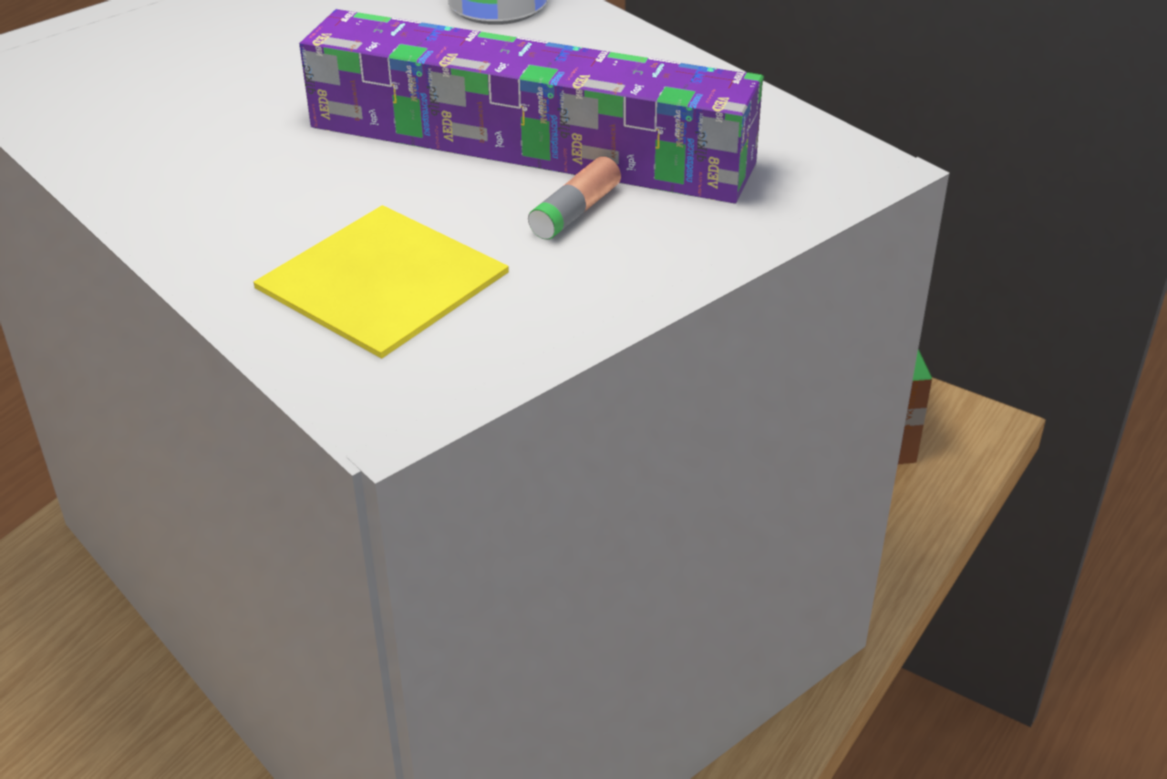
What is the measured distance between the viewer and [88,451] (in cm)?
79.8

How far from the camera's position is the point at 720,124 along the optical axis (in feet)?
2.006

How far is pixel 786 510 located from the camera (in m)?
0.707

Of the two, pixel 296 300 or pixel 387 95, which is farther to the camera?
pixel 387 95

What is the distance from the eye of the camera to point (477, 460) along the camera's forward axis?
531 mm

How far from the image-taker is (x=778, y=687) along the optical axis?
80.2 cm

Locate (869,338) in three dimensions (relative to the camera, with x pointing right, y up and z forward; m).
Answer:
(0.131, 0.023, 0.678)

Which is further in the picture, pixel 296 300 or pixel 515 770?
pixel 515 770

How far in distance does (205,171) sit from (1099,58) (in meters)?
0.769

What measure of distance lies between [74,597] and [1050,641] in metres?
1.014

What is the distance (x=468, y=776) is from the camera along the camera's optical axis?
63.5 centimetres

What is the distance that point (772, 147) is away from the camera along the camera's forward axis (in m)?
0.670

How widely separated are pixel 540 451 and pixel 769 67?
0.851 m

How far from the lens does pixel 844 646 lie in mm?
834

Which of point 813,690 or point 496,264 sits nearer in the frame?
point 496,264

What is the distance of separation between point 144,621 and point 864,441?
0.438 m

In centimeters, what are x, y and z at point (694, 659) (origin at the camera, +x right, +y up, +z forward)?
(5.4, -13.2, 72.1)

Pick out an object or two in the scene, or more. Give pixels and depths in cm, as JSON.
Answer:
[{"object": "tile", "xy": [381, 280], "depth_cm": 58.6}]
